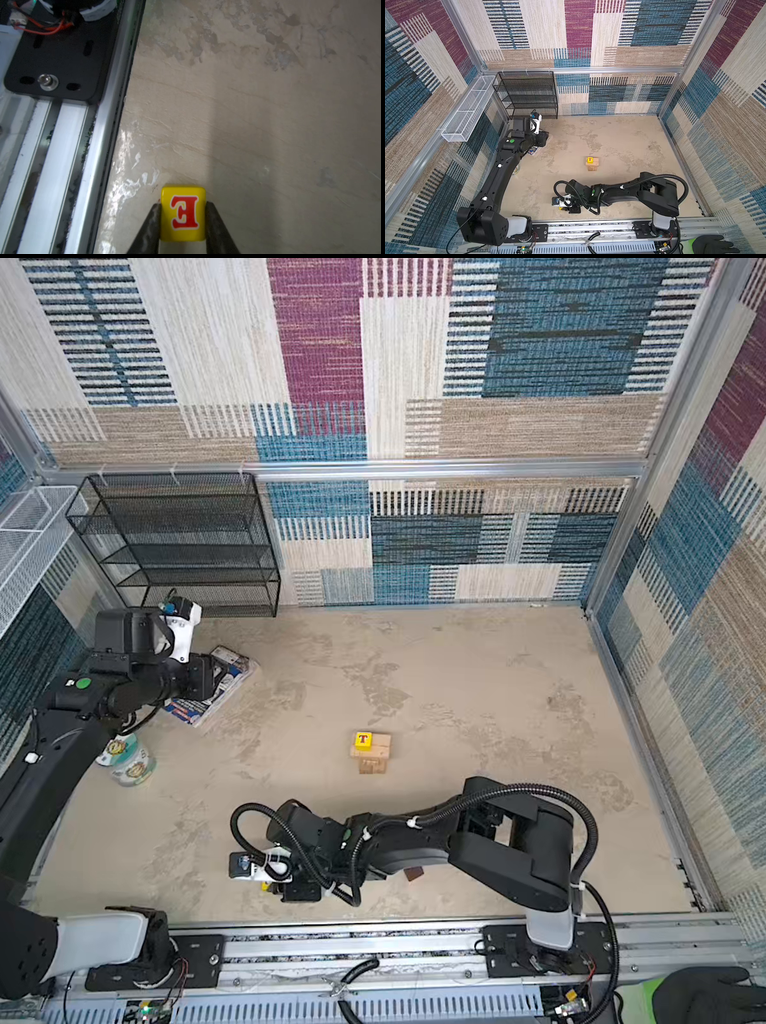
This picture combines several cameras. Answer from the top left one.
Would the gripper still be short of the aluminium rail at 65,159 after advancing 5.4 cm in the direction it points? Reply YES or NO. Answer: NO
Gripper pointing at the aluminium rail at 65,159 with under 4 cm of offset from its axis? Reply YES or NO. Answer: NO
